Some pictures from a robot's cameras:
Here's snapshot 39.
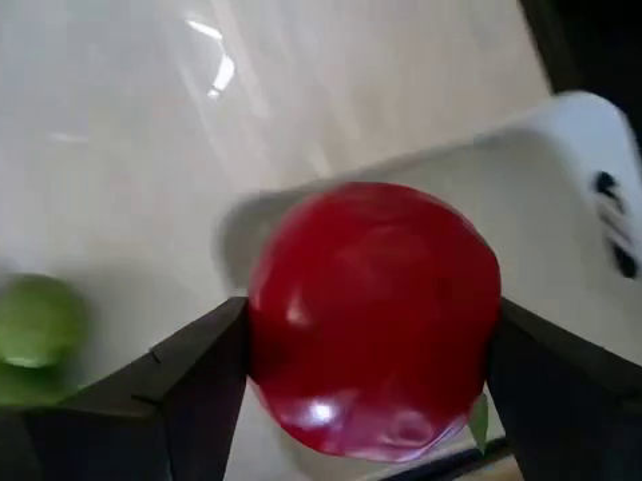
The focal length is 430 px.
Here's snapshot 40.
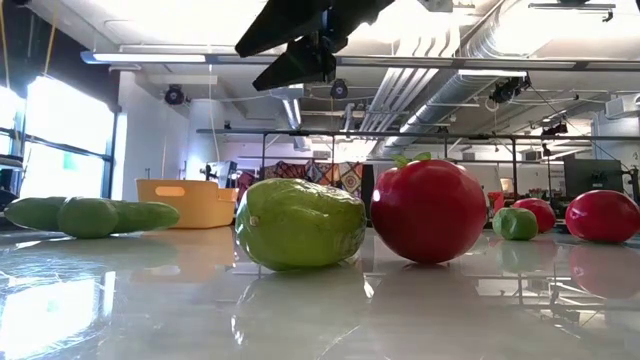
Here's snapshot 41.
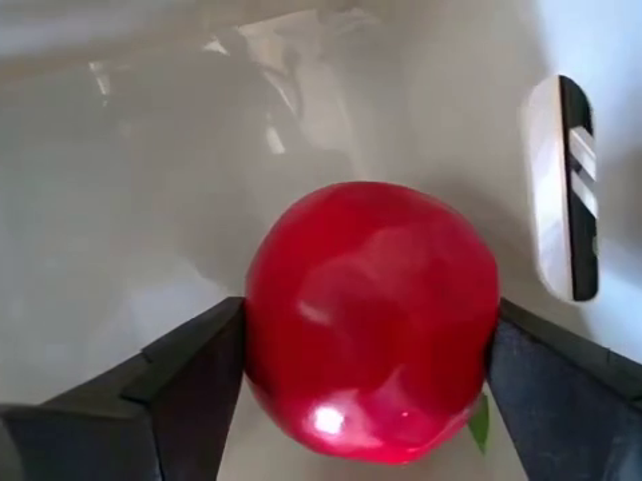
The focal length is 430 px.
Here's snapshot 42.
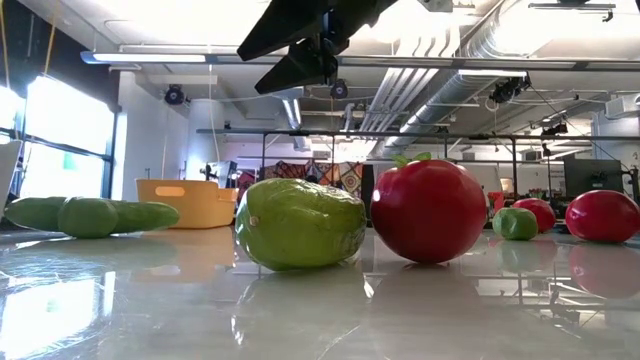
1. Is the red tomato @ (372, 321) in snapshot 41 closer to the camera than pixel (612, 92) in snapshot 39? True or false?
True.
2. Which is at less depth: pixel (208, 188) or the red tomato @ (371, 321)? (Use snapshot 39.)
The red tomato @ (371, 321).
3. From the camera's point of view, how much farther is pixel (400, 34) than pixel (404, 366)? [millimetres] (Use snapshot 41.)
Approx. 60 millimetres.
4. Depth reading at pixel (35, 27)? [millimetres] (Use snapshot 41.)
Approx. 114 millimetres.
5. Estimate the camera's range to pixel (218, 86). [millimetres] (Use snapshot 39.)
Approx. 258 millimetres.
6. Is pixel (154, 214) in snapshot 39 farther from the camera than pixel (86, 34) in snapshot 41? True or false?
True.
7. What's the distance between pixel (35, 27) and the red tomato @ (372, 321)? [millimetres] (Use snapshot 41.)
Approx. 116 millimetres.
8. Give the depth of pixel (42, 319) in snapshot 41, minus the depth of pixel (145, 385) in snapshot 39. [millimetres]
70 millimetres.
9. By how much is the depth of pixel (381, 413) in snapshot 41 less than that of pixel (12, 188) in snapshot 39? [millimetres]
165 millimetres.
